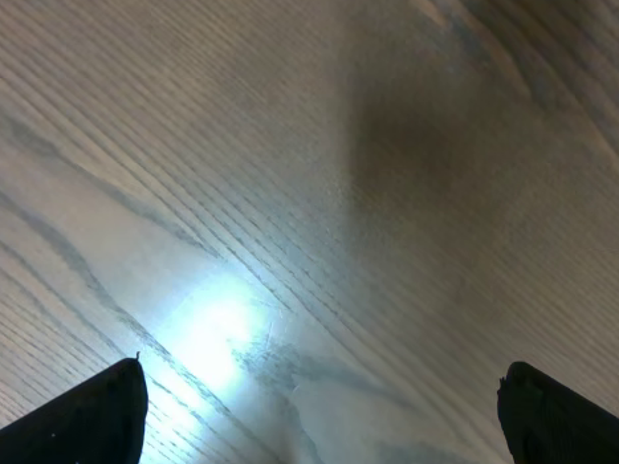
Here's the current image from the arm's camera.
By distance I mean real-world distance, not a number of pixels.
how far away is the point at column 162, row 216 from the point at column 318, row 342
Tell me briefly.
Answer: approx 11.8 cm
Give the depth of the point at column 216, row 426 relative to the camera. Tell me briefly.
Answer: It's about 26.5 cm away.
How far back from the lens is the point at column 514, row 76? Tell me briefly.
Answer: That's 23.7 cm.
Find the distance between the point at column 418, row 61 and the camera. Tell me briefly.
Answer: The point at column 418, row 61 sits about 24.0 cm away.
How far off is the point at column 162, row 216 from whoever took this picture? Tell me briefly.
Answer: Around 25.6 cm.
